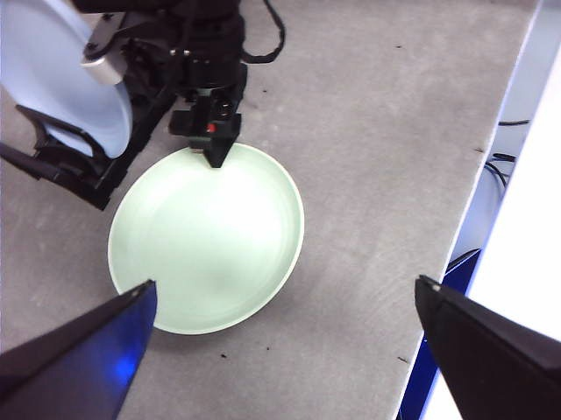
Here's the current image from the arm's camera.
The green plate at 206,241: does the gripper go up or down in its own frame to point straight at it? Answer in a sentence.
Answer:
Move the gripper down.
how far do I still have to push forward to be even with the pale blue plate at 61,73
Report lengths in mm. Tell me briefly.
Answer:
Approximately 336 millimetres.
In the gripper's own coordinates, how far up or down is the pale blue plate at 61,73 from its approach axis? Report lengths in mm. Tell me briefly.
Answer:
About 59 millimetres up.
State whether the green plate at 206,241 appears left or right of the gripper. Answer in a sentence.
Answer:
I'm going with left.
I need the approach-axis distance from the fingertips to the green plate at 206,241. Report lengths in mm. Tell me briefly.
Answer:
Roughly 262 millimetres.
